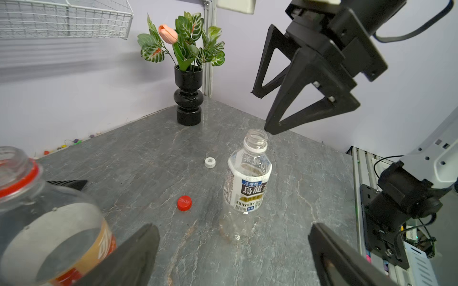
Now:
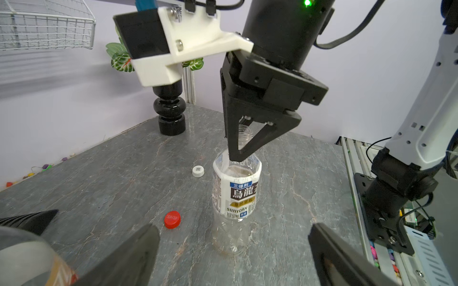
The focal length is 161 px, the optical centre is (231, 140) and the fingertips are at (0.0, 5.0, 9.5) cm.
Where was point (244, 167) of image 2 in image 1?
[256, 166]
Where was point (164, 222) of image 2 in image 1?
[177, 204]
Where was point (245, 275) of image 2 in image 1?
[246, 261]
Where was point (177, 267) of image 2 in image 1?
[186, 245]
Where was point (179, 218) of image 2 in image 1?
[191, 203]
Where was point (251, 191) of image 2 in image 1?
[260, 189]
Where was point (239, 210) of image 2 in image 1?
[246, 205]
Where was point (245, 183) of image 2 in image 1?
[255, 182]
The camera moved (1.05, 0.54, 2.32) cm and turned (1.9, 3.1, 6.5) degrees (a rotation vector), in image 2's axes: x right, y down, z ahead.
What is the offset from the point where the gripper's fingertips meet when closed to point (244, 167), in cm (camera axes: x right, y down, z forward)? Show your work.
Match in image 1: (256, 166)
Lens distortion: small
Without the rotation = (256, 166) rotated by (-1.9, -3.1, -6.5) degrees = (250, 169)
Parallax in x = 250 − 244 = 6 px, too small to triangulate
Depth ≈ 19.7 cm
Right of the camera ≈ 1.7 cm
Down from the camera ≈ 3.0 cm
From the fingertips = (right, down, depth) − fingertips = (1.7, 3.0, 19.7) − (0.0, 5.0, 9.5) = (1.7, -2.0, 10.2) cm
Between the fingers? no
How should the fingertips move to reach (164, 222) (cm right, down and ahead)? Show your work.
Match in image 1: (177, 204)
Lens distortion: small
Without the rotation = (177, 204) rotated by (-1.9, -3.1, -6.5) degrees = (174, 218)
Parallax in x = 174 − 164 = 10 px
Pixels from centre = 174 − 231 = -57 px
Depth = (focal length × move right − pixels from centre × move ahead) ÷ parallax = (161 × 1.05 − (-57) × 2.32) ÷ 10 = (169.05 − (-132.24)) ÷ 10 = 301.29 ÷ 10 = 30.1 cm
Right of the camera ≈ -12.4 cm
Down from the camera ≈ 14.4 cm
From the fingertips = (right, down, depth) − fingertips = (-12.4, 14.4, 30.1) − (0.0, 5.0, 9.5) = (-12.4, 9.4, 20.6) cm
Between the fingers? no
